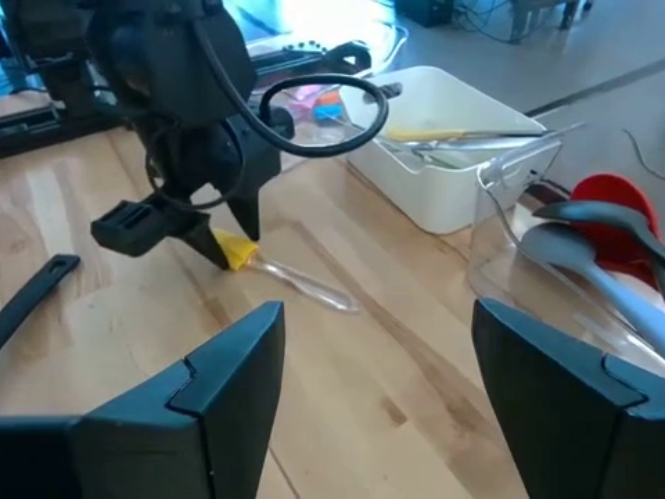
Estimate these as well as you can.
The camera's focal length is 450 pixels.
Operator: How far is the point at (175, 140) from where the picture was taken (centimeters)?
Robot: 32.2
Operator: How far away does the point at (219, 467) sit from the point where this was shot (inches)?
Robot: 2.6
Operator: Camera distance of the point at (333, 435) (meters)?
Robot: 0.298
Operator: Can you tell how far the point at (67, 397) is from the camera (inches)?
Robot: 12.6
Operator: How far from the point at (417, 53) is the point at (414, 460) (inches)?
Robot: 125.7
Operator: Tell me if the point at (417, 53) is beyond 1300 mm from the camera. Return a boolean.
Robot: true
